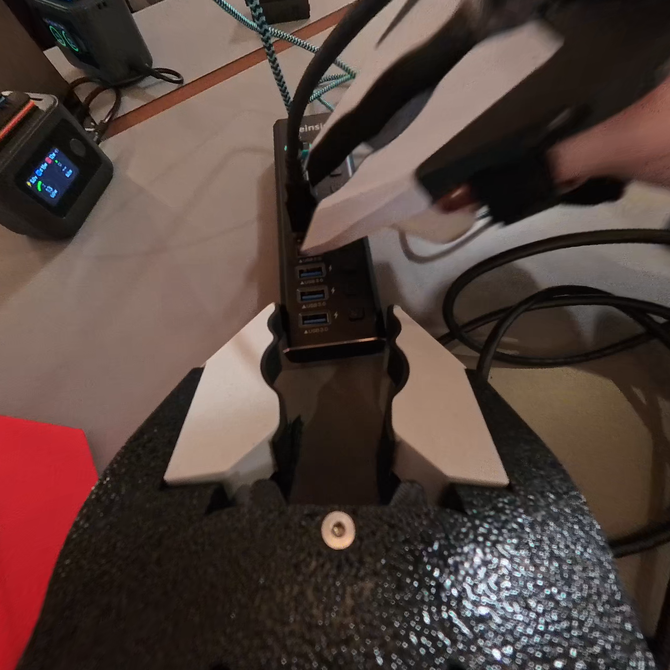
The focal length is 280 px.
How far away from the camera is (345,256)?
0.150 m

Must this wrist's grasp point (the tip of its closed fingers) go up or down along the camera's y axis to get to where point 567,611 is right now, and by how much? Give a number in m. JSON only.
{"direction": "down", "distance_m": 0.056}

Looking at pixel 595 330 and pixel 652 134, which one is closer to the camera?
pixel 652 134

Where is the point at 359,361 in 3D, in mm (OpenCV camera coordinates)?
(13, 14, 152)

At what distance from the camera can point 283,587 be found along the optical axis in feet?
0.141

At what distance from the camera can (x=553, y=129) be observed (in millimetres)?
70

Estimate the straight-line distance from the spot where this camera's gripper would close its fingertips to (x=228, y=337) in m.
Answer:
0.065

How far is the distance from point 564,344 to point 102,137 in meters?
0.366

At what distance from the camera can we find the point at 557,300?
0.456 ft

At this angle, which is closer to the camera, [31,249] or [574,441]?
[574,441]

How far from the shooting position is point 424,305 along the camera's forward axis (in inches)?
6.36

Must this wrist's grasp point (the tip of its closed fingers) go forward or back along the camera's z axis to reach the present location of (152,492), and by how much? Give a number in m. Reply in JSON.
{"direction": "back", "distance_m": 0.094}

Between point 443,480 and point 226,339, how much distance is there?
0.135 meters

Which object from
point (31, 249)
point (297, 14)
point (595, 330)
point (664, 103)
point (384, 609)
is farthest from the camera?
point (297, 14)

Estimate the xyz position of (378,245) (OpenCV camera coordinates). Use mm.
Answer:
(28, -57, 178)

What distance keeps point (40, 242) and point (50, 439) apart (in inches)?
6.11

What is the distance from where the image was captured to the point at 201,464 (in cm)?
6.4

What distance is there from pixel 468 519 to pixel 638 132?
11.6 centimetres

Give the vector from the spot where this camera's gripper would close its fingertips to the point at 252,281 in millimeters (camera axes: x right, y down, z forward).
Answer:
(-51, -18, 22)

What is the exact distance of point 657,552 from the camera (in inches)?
4.51

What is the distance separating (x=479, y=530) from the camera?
5.0cm

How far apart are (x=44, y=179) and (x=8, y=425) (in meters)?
0.153

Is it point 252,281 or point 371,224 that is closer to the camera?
point 371,224

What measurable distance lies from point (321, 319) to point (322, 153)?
0.251ft

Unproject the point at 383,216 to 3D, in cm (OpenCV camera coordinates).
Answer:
(1.8, -4.5, 10.6)

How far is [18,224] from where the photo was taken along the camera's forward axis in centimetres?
17.8

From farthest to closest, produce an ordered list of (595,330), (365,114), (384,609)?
1. (595,330)
2. (365,114)
3. (384,609)
